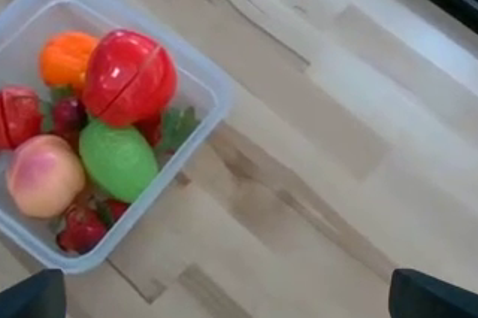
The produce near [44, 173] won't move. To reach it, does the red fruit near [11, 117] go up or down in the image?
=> Down
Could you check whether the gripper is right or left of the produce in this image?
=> Right
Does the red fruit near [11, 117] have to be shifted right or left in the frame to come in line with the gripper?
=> Right
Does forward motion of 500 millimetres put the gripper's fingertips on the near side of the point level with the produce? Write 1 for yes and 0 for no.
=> 0
